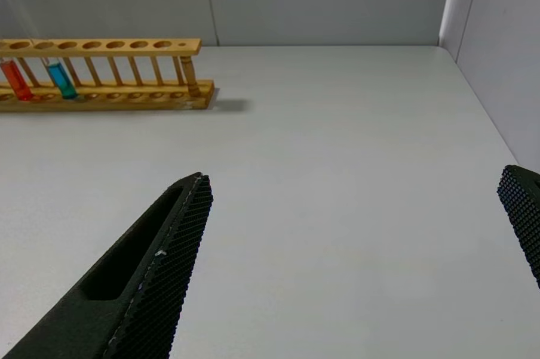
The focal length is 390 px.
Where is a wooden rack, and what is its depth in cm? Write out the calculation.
Position in the image: (162, 93)
Edges: (76, 39), (77, 110)
Apparent size = √((77 − 76)² + (110 − 39)²) = 71 px
Real size ≈ 9.3 cm
Depth = focal length × real size / apparent size = 390 × 9.3 / 71 = 51.1 cm
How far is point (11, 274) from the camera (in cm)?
29.0
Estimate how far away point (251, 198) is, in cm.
41.2
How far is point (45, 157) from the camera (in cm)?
43.1
